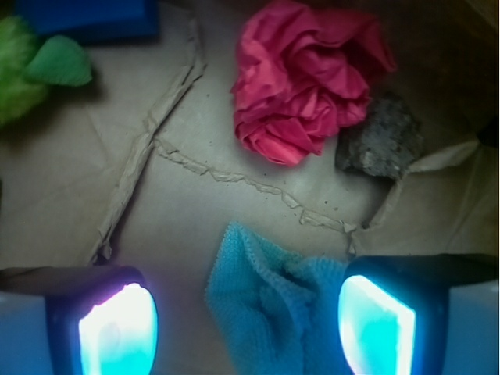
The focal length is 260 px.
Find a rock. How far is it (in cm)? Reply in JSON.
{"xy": [380, 142], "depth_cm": 9.7}
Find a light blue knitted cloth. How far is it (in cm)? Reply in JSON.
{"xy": [269, 300], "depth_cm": 9.4}
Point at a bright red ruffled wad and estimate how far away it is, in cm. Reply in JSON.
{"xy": [305, 78], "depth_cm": 8.4}
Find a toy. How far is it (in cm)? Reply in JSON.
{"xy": [31, 70], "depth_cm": 8.4}
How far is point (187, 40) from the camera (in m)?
0.115
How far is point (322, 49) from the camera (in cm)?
7.6
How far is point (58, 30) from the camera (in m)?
0.094
